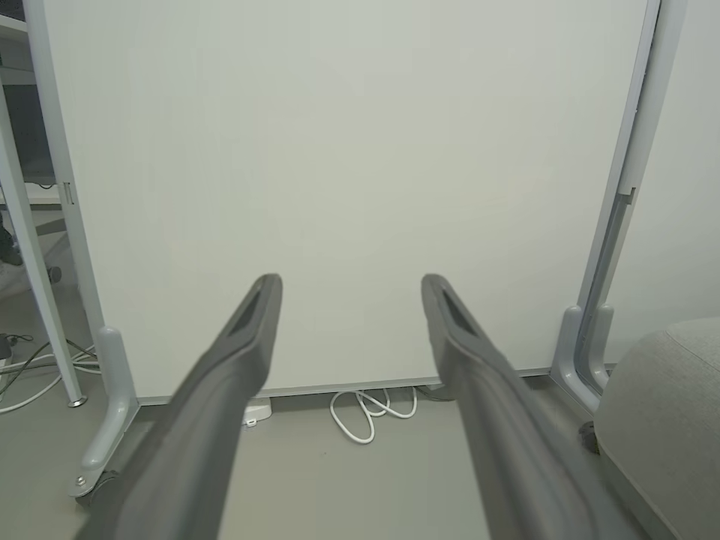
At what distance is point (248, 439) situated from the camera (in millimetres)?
757

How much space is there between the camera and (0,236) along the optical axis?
1.267 meters

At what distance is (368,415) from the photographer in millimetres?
816

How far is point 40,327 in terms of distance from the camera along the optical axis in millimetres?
1143

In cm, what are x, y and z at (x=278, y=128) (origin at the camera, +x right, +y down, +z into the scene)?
(-13.1, -23.1, 58.9)

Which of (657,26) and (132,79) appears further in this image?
(657,26)

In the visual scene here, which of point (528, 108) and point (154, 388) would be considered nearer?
point (528, 108)

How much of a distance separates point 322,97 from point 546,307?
62.9 centimetres

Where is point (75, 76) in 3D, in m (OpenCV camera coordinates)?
(-0.426, -0.289, 0.525)

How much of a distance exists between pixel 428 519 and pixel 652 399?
39.2 cm

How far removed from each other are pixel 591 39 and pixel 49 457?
1264 millimetres

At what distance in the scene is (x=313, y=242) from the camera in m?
0.669

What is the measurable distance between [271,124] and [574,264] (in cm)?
66.2

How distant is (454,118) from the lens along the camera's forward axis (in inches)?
24.30

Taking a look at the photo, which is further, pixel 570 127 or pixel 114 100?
pixel 570 127

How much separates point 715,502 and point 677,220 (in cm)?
57.1

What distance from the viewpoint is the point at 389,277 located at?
2.348 ft

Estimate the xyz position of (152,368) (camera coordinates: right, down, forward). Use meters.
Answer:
(-0.410, 0.196, 0.727)

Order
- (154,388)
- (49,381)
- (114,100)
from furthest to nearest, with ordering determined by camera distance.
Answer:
(49,381), (154,388), (114,100)

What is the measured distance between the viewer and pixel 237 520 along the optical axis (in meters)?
0.601

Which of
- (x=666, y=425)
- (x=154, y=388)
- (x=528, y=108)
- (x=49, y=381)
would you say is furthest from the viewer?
(x=49, y=381)

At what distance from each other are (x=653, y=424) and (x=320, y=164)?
636 millimetres

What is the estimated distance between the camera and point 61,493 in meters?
0.629
